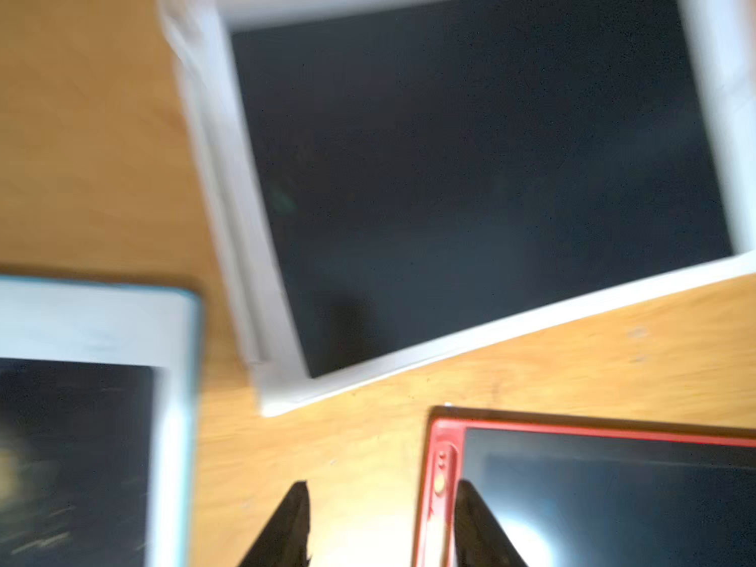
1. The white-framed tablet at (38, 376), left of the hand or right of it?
left
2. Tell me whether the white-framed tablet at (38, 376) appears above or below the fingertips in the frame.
above
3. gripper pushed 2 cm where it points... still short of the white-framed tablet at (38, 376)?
yes
